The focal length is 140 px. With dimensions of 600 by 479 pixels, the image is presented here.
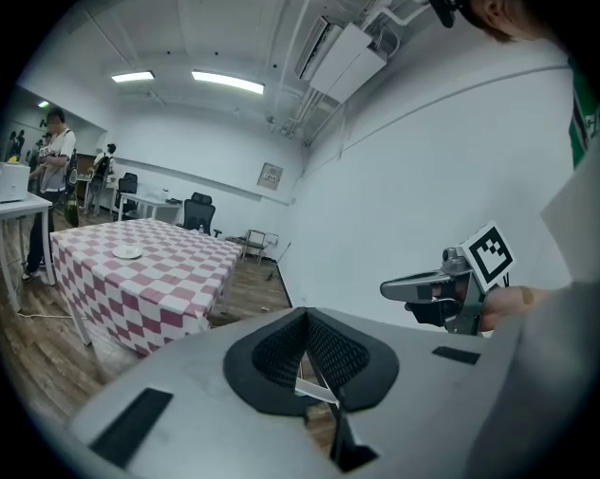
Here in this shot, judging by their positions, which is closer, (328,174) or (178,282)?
(178,282)

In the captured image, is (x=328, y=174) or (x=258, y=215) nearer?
(x=328, y=174)

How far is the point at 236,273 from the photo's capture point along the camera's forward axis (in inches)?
88.13

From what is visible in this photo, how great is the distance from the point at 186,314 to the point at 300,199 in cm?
263.6

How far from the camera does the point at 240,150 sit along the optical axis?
2.727 metres

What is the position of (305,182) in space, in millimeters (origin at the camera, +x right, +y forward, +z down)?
(103, 2779, -1153)

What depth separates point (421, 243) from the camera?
0.564m

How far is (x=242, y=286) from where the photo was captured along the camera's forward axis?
75.43 inches

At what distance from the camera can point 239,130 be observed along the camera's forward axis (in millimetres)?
2609

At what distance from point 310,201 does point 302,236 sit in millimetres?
568

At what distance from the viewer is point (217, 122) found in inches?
94.78

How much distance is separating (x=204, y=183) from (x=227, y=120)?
4.984ft

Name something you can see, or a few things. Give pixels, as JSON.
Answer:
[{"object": "dustpan", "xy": [317, 389]}]

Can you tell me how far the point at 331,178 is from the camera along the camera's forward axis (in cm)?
168.5

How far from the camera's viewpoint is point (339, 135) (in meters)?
1.762

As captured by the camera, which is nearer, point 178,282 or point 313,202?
point 178,282

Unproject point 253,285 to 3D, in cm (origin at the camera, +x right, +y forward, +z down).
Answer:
(-71.6, 208.0, 69.6)

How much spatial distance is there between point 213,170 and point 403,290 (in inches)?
139.40
